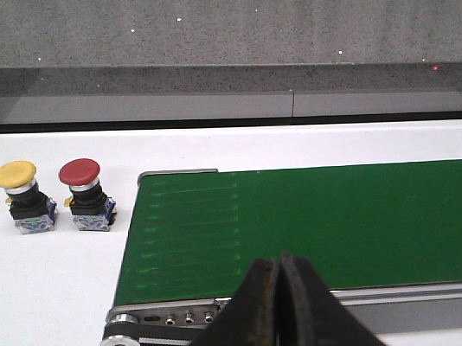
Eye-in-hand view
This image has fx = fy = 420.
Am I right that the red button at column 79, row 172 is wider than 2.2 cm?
Yes.
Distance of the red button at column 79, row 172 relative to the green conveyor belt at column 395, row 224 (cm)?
Around 30.8 cm.
